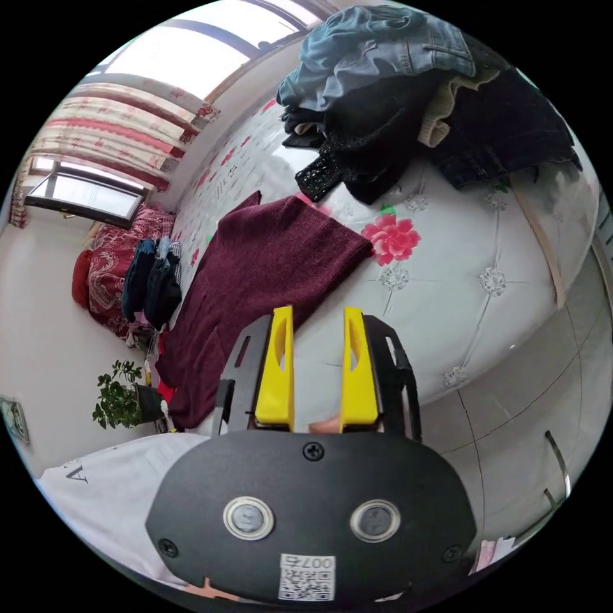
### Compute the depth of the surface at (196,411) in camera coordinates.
Estimated at 0.484 m.

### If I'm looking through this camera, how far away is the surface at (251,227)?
It's about 0.397 m away.

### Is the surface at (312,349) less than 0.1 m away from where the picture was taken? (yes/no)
No

